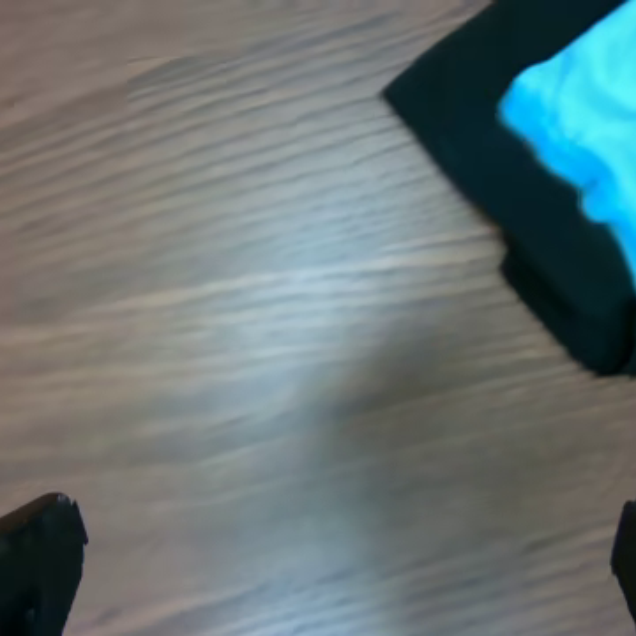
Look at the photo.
Homework: in the wrist camera image, how far above or below the gripper axis is the light blue garment located at <603, 106>? -> The light blue garment located at <603, 106> is 0.049 m up.
How far sideways must you move the gripper to be aligned with the light blue garment located at <603, 106>? -> It's 0.121 m to the right.
Distance between end-effector fingertips and the black garment located at <562, 267>? -> About 0.225 m straight-line.
Given the gripper's current pointing direction, how far ahead of the fingertips is the light blue garment located at <603, 106>? -> 0.220 m in the pointing direction.
